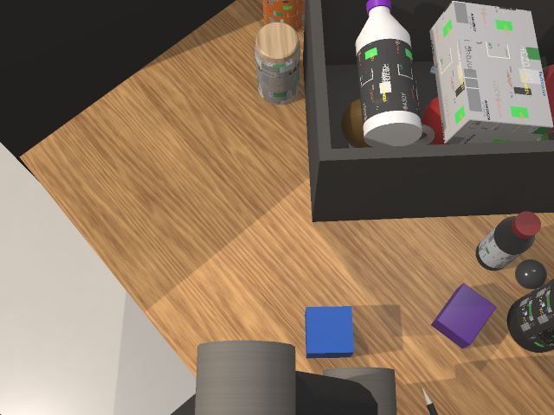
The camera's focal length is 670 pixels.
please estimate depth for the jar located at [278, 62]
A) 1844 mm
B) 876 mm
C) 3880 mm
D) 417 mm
B)
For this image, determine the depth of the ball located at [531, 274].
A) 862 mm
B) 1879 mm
A)
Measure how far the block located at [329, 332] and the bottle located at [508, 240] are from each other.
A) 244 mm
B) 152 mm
A)
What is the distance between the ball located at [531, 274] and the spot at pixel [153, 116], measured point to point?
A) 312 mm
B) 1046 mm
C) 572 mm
C)
